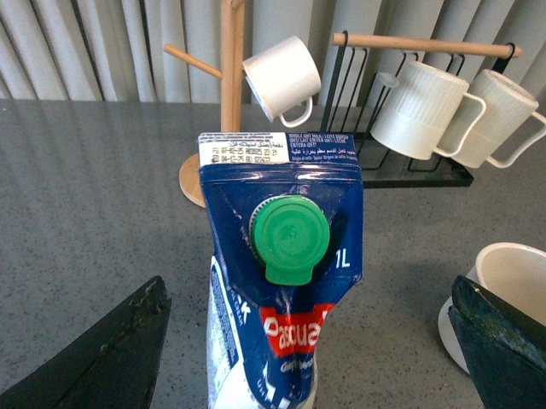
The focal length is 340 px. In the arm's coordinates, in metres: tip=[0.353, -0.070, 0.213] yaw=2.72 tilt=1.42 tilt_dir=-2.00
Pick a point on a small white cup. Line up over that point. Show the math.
Small white cup: pixel (418, 111)
Spot straight below the gripper: (284, 347)
Offset right in the image: about 0.163 m
Offset up in the image: about 0.310 m
Image right, in the arm's axes = (cos(yaw), sin(yaw)) = (cos(2.72), sin(2.72)) = (-0.912, 0.409)
Image up, in the arm's axes = (-sin(yaw), cos(yaw)) = (-0.409, -0.912)
Move = offset right * image right + offset up * image up = 0.163 * (-0.912, 0.409) + 0.310 * (-0.409, -0.912) = (-0.275, -0.216) m
Goal = tip + move = (0.353, -0.070) + (-0.275, -0.216) = (0.078, -0.286) m
Length of the move = sqrt((-0.275)^2 + (-0.216)^2) = 0.350 m
Lined up to begin with (within 0.02 m)? 0.350 >= 0.02, so no
